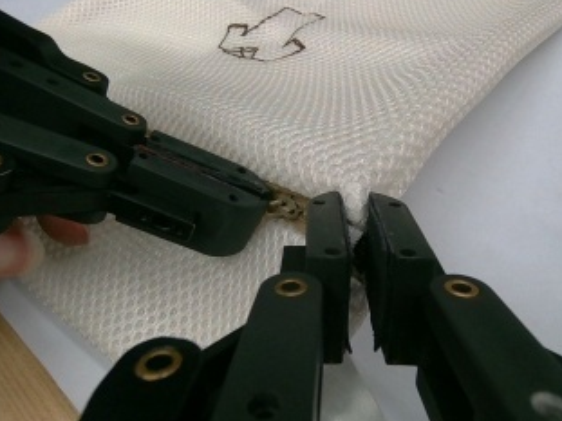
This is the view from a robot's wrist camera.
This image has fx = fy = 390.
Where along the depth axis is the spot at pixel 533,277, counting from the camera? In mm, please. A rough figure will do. 133
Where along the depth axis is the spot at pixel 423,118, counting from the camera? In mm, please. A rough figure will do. 133
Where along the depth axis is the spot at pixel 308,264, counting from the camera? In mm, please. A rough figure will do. 77
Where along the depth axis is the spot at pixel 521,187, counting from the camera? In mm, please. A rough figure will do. 155
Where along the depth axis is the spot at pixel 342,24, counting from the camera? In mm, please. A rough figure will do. 236
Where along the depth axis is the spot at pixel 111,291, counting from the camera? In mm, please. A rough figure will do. 138
